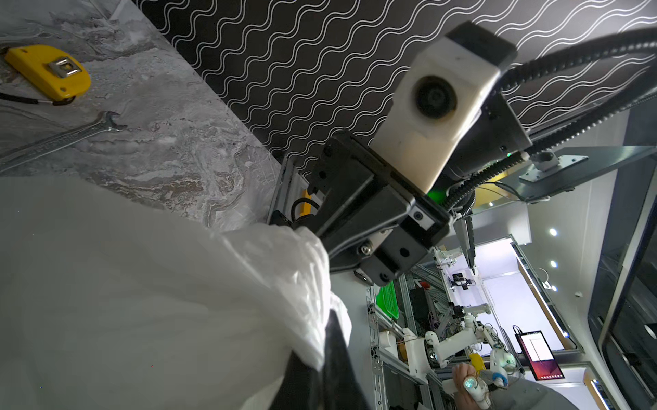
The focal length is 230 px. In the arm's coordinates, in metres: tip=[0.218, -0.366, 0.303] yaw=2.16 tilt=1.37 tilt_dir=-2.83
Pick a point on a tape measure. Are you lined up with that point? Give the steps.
Tape measure: at (55, 73)
Where the gripper would land if it went straight down: (68, 386)
Offset right in the picture ≈ -0.185 m
Offset up in the picture ≈ 0.261 m
Picture right, in the arm's axes = (cos(yaw), sin(yaw)) = (cos(2.16), sin(2.16)) = (-0.556, 0.831)
Picture up, in the arm's axes = (-sin(yaw), cos(yaw)) = (-0.831, -0.556)
Move = offset right * picture right + offset up * picture up = -0.185 * (-0.556, 0.831) + 0.261 * (-0.831, -0.556) = (-0.114, -0.299) m
Goal = tip + move = (0.218, -0.366) + (-0.114, -0.299) = (0.104, -0.665) m
Length of the move = sqrt((-0.114)^2 + (-0.299)^2) = 0.320 m
Lined up (within 0.02 m)? 0.320 >= 0.02, so no
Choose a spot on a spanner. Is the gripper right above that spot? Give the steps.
Spanner: at (51, 144)
Where the gripper would land if it went straight down: (68, 386)
Offset right in the picture ≈ -0.141 m
Offset up in the picture ≈ 0.195 m
Picture right, in the arm's axes = (cos(yaw), sin(yaw)) = (cos(2.16), sin(2.16)) = (-0.556, 0.831)
Picture up, in the arm's axes = (-sin(yaw), cos(yaw)) = (-0.831, -0.556)
Move = offset right * picture right + offset up * picture up = -0.141 * (-0.556, 0.831) + 0.195 * (-0.831, -0.556) = (-0.084, -0.226) m
Goal = tip + move = (0.218, -0.366) + (-0.084, -0.226) = (0.134, -0.592) m
Length of the move = sqrt((-0.084)^2 + (-0.226)^2) = 0.241 m
Lined up (within 0.02 m)? 0.241 >= 0.02, so no
